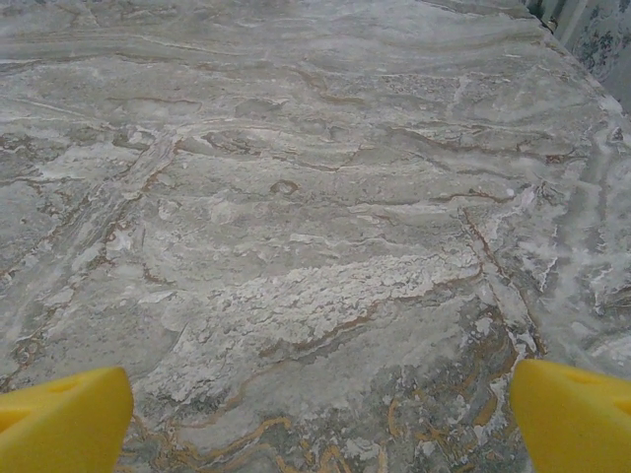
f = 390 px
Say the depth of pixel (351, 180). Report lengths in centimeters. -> ~21.6 centimeters
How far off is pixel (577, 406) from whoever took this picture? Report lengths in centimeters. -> ~7.2 centimeters
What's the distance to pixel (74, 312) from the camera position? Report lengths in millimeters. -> ~165 millimeters
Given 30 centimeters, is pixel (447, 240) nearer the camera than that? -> yep
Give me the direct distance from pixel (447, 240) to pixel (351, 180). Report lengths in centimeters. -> ~6.2 centimeters
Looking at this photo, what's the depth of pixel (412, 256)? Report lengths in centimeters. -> ~18.4 centimeters
